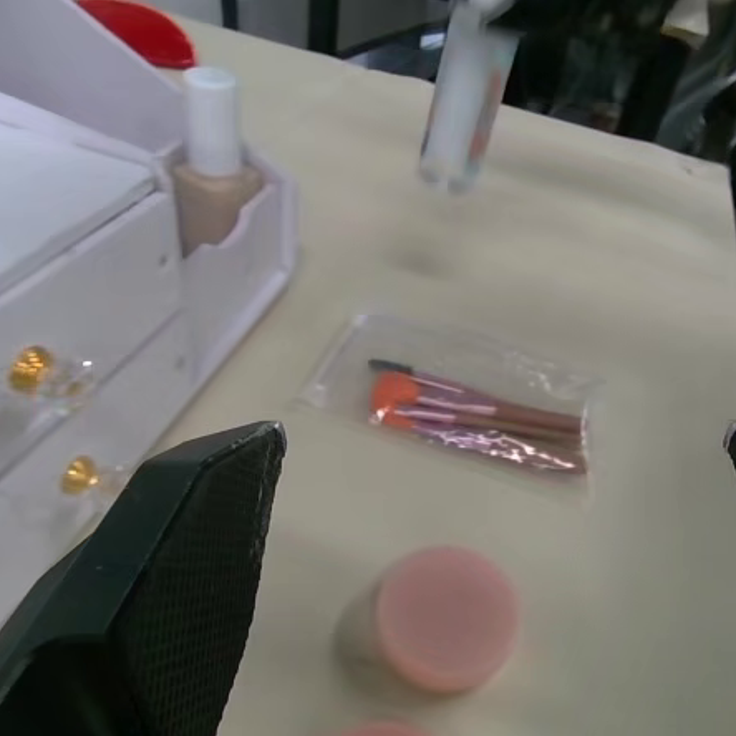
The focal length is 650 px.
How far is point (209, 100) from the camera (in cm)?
29.7
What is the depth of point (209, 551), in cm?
7.1
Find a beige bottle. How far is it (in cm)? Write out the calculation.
Position in the image: (217, 183)
Opposite edges: (205, 66), (224, 237)
Apparent size = √((224 - 205)² + (237 - 66)²) = 172 px
True size ≈ 7.9 cm
Depth = focal length × true size / apparent size = 650 × 7.9 / 172 = 29.9 cm
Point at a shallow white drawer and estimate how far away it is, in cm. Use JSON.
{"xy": [103, 295], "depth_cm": 20.9}
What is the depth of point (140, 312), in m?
0.230
